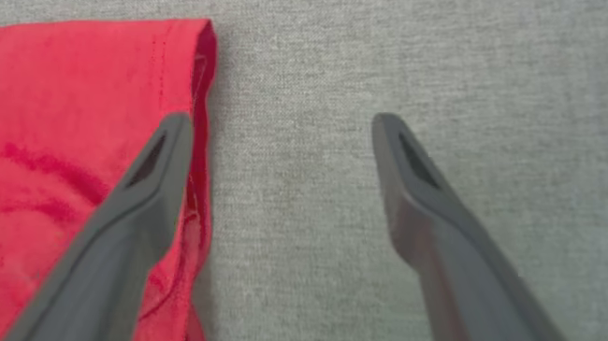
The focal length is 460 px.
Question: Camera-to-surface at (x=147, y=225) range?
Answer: The depth is 8.2 centimeters.

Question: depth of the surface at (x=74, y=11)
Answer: Looks like 17.4 centimeters.

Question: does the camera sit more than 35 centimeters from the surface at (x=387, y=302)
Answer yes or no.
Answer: No.

